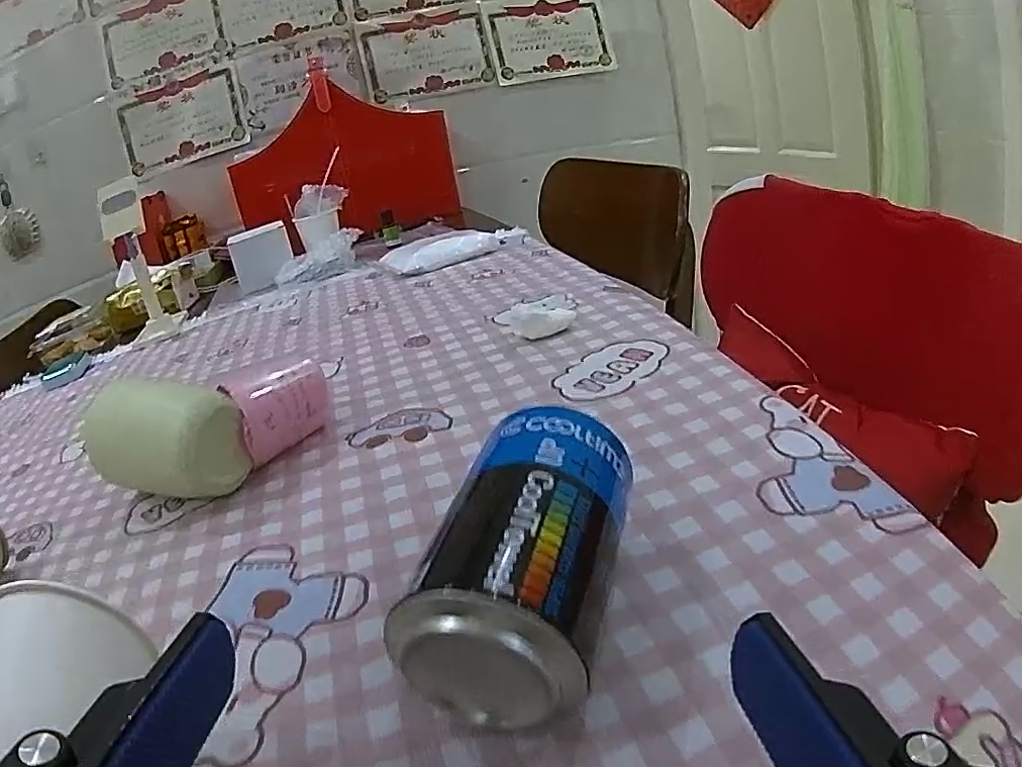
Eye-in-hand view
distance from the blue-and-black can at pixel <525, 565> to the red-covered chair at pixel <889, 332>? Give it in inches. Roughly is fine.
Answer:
around 17 in
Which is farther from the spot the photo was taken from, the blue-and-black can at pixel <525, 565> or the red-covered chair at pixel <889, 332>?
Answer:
the red-covered chair
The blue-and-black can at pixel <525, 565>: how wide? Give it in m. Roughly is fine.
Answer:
around 0.06 m
